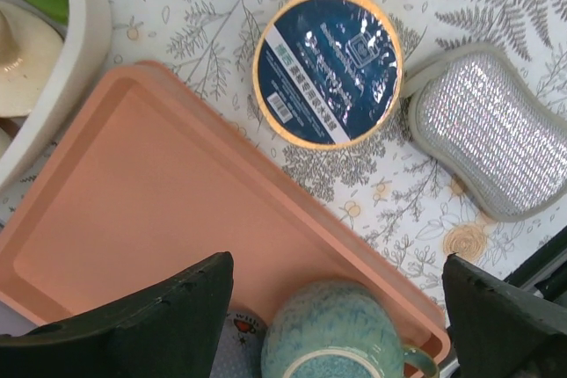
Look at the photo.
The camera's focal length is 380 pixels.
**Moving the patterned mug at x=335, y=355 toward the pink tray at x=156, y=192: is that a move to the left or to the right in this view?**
left

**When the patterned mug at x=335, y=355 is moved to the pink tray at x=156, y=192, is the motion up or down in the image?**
up

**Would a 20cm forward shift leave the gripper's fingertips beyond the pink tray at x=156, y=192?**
yes

